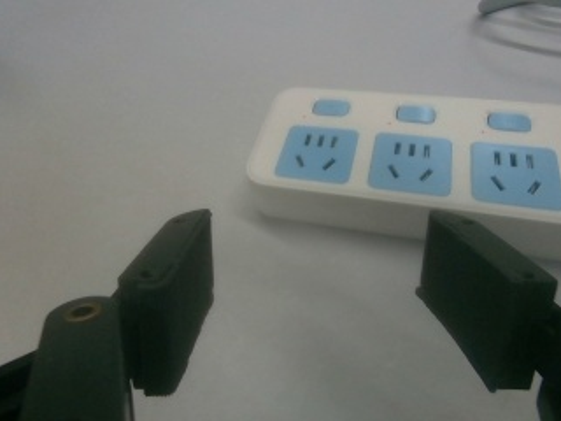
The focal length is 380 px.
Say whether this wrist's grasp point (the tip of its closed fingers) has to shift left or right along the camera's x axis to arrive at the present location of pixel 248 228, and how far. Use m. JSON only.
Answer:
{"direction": "left", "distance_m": 0.027}

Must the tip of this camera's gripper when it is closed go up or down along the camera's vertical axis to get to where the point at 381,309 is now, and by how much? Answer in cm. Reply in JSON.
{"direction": "down", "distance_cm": 3.6}

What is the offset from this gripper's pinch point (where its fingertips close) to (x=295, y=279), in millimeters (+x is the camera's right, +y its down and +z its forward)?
(-3, 25, 62)

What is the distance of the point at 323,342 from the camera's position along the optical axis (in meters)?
0.156

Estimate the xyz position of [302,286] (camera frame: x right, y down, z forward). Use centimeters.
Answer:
(1.0, 3.4, 17.2)

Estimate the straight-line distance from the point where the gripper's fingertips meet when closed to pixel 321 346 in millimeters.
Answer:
65

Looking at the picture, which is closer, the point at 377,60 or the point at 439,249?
the point at 439,249

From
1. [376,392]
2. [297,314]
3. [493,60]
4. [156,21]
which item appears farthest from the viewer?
[156,21]

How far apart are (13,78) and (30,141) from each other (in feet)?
0.303

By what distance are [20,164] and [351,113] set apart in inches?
8.34

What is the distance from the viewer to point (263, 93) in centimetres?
25.5

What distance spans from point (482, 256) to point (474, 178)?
9.4cm

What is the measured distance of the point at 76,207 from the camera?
21.8 cm

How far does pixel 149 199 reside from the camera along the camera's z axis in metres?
0.215

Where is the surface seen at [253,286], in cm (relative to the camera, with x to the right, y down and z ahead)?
(-1.2, 3.5, 17.5)

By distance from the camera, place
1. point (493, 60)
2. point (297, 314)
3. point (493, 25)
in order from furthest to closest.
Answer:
point (493, 25)
point (493, 60)
point (297, 314)

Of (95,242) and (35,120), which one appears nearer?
(95,242)

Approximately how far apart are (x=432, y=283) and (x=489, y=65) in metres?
0.210

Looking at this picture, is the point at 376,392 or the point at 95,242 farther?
the point at 95,242

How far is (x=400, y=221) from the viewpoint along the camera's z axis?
0.541 feet

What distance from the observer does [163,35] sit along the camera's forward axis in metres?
0.318

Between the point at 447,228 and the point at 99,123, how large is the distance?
24.6 cm

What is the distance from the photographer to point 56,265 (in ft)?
0.644

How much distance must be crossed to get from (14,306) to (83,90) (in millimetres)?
171

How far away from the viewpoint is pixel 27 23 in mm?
364

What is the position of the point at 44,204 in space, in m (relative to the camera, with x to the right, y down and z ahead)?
(-0.137, -0.004, 0.223)

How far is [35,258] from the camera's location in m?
0.201
